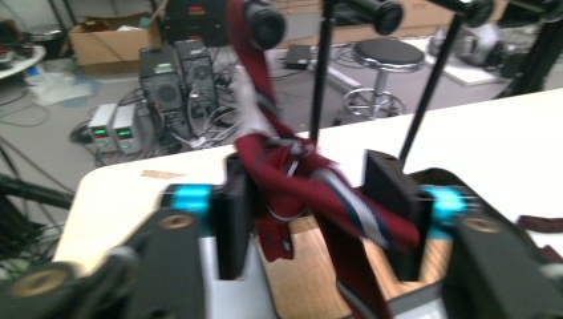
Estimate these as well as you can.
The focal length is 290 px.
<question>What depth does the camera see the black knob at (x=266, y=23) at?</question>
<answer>0.10 meters.</answer>
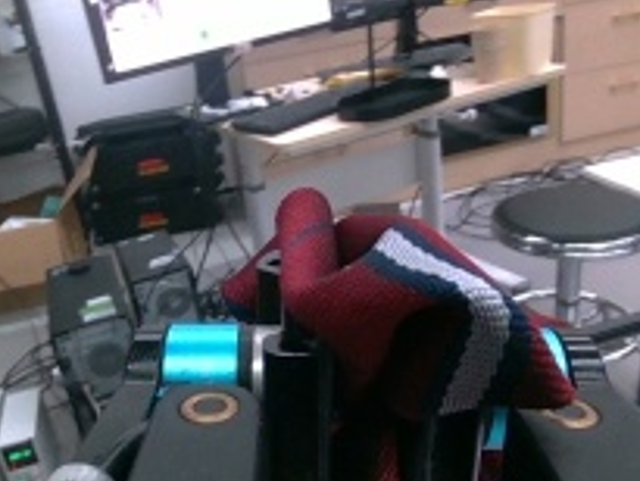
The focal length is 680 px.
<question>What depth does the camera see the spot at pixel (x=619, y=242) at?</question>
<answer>1.27 meters.</answer>
